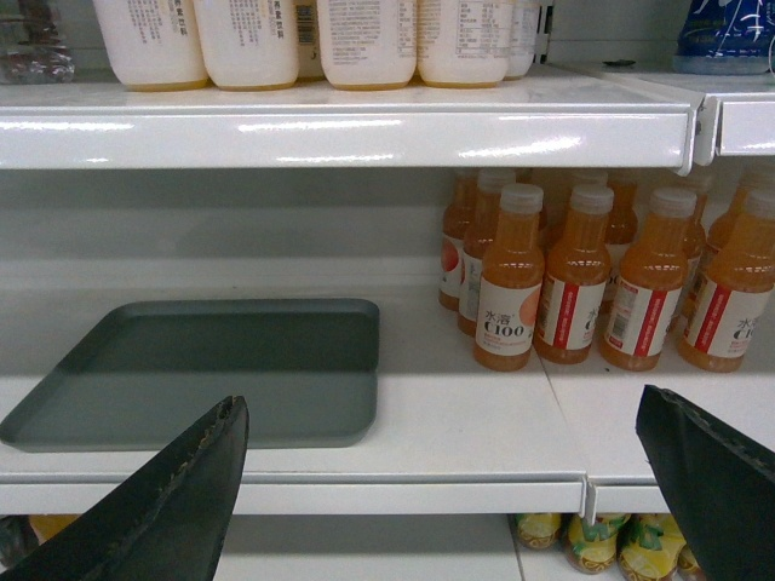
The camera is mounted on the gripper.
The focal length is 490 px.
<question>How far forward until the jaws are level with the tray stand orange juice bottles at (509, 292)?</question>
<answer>35.8cm.</answer>
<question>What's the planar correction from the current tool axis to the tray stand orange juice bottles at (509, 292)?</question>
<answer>10.0cm to the right, then 17.1cm down.</answer>
